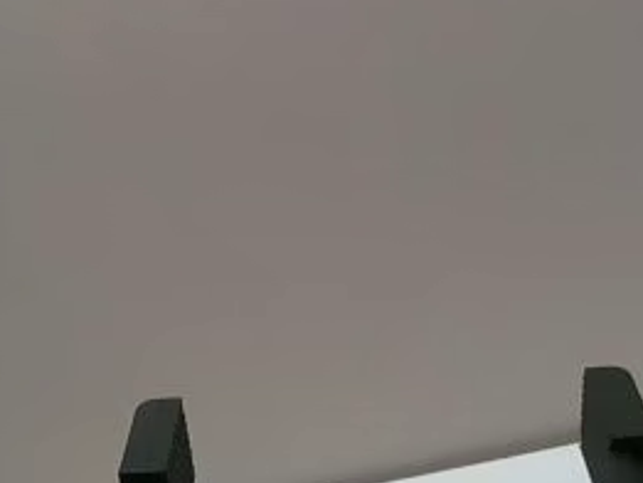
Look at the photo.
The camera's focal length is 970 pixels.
The distance between the lens and the surface at [390, 77] is 0.393 meters.
The range from the camera to the surface at [560, 223] is 0.415 meters.
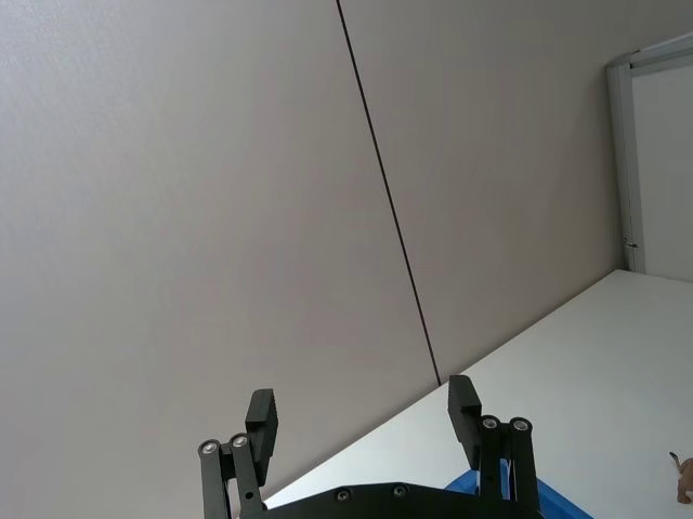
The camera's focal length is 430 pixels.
The distance between the lens and the surface at [601, 240] is 0.738 meters.
The range from the camera to the surface at [445, 61] is 0.537 meters.
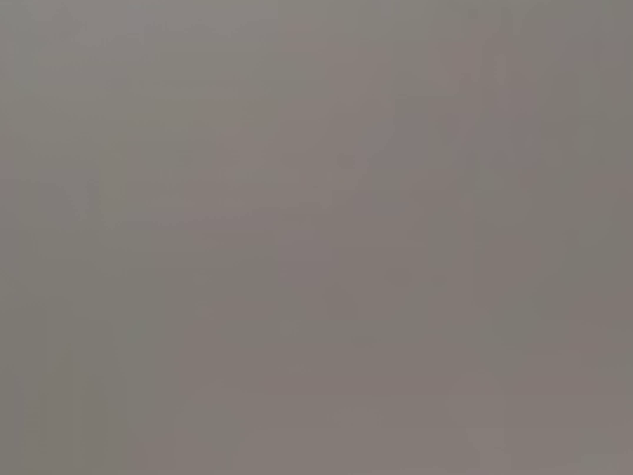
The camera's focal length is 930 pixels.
The distance between the lens and the surface at [229, 335] is 0.433 meters.
The range from the camera to the surface at [408, 158] is 0.385 meters.
